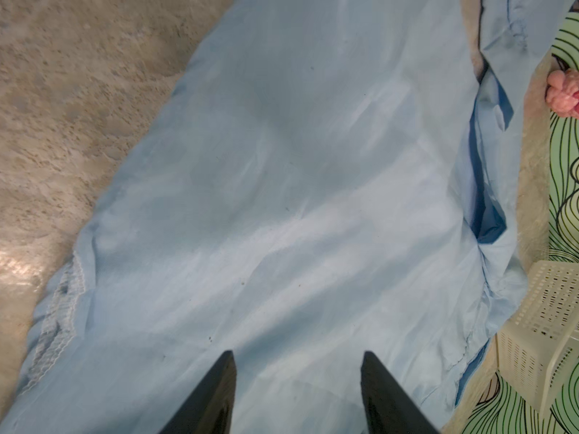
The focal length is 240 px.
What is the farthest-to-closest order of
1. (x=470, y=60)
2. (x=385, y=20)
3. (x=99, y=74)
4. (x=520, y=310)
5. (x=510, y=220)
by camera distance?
(x=520, y=310) → (x=510, y=220) → (x=470, y=60) → (x=385, y=20) → (x=99, y=74)

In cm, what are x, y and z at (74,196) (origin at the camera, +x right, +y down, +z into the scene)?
(-10.5, -0.9, 12.3)

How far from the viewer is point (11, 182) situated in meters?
0.112

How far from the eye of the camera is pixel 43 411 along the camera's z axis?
0.455 feet

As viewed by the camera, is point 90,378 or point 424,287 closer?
point 90,378

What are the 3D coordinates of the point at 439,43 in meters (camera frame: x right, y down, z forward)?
(0.134, -0.145, 0.216)

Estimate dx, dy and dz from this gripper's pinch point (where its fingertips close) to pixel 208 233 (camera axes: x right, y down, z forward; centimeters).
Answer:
(-5.4, -4.3, 6.3)

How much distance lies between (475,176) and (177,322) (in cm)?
35.8

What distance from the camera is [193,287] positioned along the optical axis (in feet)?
0.524

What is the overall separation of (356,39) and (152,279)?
0.201m

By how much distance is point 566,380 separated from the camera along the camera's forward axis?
0.618 metres

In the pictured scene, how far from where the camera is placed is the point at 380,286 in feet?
0.845

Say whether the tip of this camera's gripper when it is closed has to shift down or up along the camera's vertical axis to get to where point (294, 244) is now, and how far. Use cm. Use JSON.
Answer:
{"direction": "up", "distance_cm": 3.3}

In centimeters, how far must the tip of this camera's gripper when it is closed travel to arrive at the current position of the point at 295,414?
20.6

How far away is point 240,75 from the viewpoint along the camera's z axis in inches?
5.69

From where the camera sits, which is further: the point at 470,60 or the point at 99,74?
the point at 470,60

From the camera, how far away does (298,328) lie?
21.4 cm

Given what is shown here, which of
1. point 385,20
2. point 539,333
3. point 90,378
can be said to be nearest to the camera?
point 90,378

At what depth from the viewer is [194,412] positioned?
0.210 ft

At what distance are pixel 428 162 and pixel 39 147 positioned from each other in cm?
27.6

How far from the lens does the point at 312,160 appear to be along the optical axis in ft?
0.589

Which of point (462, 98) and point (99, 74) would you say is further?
point (462, 98)

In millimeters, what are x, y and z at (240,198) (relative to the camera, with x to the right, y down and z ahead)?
(-32, -11, 161)

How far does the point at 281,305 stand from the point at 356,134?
142 millimetres

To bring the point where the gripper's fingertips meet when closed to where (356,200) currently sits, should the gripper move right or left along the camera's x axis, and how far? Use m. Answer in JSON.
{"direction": "right", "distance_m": 0.056}

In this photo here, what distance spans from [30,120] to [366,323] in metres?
0.291

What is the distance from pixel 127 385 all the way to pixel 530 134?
56.7 centimetres
